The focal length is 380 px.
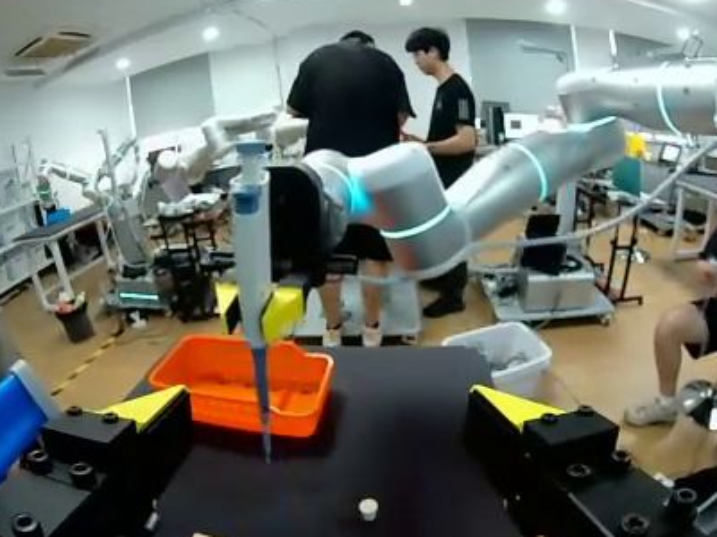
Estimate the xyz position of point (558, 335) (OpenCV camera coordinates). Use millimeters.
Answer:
(1156, 393, 1960)

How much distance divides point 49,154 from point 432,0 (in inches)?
208.24

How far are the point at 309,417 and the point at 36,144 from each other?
17.778 feet

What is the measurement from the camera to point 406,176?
443 mm

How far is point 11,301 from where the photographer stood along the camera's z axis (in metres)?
2.840

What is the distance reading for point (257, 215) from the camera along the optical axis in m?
0.222

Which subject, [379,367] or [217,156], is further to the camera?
[217,156]

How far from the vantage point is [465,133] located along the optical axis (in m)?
1.692

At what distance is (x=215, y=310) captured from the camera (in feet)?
8.345

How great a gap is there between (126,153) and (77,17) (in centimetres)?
145.4

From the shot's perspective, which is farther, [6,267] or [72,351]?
[6,267]

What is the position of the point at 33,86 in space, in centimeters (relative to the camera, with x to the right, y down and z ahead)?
(-428.3, -240.7, 321.9)

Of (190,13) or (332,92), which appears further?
(190,13)

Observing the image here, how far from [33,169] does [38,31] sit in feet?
6.569

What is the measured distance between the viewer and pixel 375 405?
24.02 inches

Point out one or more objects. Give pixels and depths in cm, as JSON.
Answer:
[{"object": "stopper", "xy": [366, 509], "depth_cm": 39.9}, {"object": "pipette", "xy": [253, 253], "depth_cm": 22.9}, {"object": "bin", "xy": [239, 387], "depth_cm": 66.7}]

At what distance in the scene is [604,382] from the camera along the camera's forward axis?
5.057 feet

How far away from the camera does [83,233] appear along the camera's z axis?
148.98 inches
